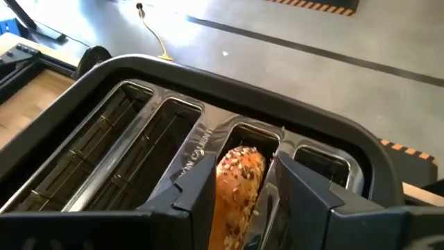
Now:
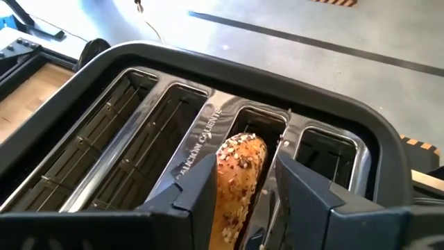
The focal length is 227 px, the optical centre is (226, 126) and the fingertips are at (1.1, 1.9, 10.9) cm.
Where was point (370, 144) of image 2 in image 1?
[363, 164]
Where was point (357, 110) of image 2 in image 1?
[351, 130]
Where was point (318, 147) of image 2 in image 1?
[312, 165]
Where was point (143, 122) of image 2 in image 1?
[139, 135]
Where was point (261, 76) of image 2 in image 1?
[256, 93]
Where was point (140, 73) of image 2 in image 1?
[135, 86]
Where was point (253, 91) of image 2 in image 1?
[248, 108]
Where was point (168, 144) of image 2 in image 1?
[161, 158]
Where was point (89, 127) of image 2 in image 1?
[83, 140]
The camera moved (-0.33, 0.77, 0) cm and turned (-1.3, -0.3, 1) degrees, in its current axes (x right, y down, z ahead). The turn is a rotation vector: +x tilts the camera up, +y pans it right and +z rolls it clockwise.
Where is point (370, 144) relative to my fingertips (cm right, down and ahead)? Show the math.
In image 1: (363, 164)
Lens distortion: small, but the parallax is too slight for a reliable depth
Estimated depth ≈ 13.1 cm
Right of the camera = (x − centre x) × depth ÷ focal length = (370 − 226) × 13.1 ÷ 227 = 8.3 cm
Down from the camera = (y − centre y) × depth ÷ focal length = (144 − 126) × 13.1 ÷ 227 = 1.0 cm
From the fingertips = (right, down, depth) − fingertips = (8.3, 1.0, 13.1) − (1.1, 1.9, 10.9) = (7.2, -0.9, 2.2) cm
If I closed now, would that point be between the fingertips? no
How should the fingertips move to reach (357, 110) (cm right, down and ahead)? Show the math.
In image 1: (351, 130)
Lens distortion: small
With the camera's turn undone = (351, 130) rotated by (1.3, 0.3, -1) degrees = (353, 123)
Disparity in y = 123 − 110 = 13 px
Pixels from centre = 123 − 126 = -3 px
Depth = (focal length × move down − pixels from centre × move ahead) ÷ disparity = (227 × 0.77 − (-3) × 0) ÷ 13 = (174.79 − 0) ÷ 13 = 174.79 ÷ 13 = 13.4 cm
Right of the camera = (x − centre x) × depth ÷ focal length = (357 − 226) × 13.4 ÷ 227 = 7.7 cm
Down from the camera = (y − centre y) × depth ÷ focal length = (110 − 126) × 13.4 ÷ 227 = -0.9 cm
From the fingertips = (right, down, depth) − fingertips = (7.7, -0.9, 13.4) − (1.1, 1.9, 10.9) = (6.6, -2.8, 2.5) cm
If I closed now, would that point be between the fingertips? no
